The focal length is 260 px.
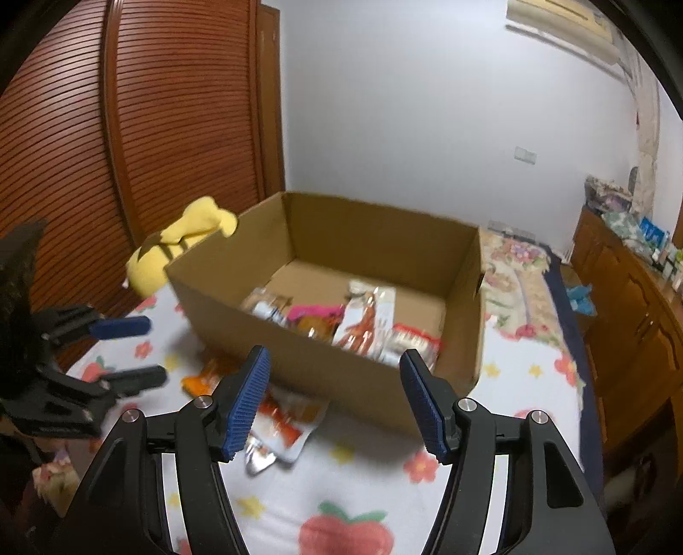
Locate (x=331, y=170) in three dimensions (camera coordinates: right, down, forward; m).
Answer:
(-0.029, -0.953, 2.085)

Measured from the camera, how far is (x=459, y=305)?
0.27 meters

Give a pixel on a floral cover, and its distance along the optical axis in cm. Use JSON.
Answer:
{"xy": [521, 273], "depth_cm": 92.2}

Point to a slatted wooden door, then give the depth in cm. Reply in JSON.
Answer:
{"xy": [140, 128], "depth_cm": 56.0}

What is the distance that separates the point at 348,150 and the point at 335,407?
205.7 centimetres

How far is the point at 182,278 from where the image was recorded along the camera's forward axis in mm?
264

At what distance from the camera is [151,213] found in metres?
0.72

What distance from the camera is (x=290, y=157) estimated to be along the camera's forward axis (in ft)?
7.08

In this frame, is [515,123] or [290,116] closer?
[515,123]

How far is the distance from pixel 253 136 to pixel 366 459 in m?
1.28

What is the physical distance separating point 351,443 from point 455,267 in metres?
0.26

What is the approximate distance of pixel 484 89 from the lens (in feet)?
3.94

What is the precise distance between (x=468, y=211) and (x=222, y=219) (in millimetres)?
1777

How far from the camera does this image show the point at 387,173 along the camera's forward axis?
1905 millimetres

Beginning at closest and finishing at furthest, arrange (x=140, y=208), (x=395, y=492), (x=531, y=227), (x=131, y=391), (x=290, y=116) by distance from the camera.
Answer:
(x=131, y=391), (x=395, y=492), (x=140, y=208), (x=531, y=227), (x=290, y=116)

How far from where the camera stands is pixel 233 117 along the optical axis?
0.91m

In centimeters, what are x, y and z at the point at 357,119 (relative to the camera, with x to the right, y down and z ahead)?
(17.9, -124.6, 172.8)

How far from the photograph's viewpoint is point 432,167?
1.72m

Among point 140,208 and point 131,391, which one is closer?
point 131,391
